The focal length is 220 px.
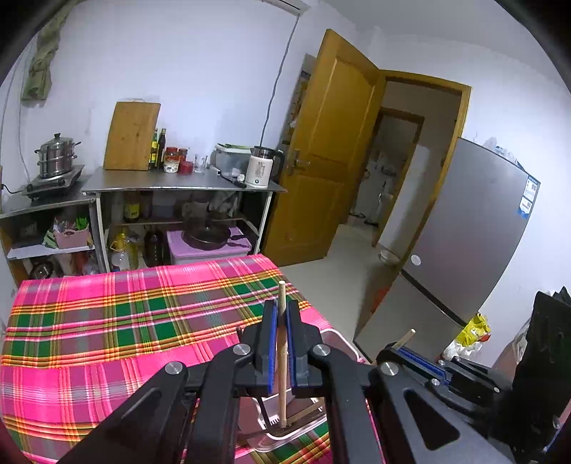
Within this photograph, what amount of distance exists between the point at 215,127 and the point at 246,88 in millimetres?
378

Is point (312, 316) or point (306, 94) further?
point (306, 94)

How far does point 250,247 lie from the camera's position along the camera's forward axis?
4.780ft

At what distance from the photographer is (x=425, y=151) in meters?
2.164

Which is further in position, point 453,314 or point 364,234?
point 364,234

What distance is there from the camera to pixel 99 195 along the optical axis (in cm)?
74.5

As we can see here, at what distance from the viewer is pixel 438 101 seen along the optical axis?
5.878 feet

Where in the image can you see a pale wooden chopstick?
(282,361)

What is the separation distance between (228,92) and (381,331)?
73.29 inches

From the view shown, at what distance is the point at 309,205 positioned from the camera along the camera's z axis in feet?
5.646

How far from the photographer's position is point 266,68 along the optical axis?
120.8 cm

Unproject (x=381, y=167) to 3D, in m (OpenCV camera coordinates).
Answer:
(1.761, -1.462, 3.442)

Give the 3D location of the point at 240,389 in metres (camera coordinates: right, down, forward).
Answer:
(-0.016, 0.051, 0.067)

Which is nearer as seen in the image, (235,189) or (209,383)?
(209,383)

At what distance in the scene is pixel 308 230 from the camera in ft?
6.201

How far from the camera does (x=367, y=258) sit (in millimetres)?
2613

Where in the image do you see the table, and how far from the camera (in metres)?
(107,321), 0.309 metres

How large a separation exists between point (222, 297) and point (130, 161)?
1186 millimetres

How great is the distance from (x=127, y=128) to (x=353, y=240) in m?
2.912
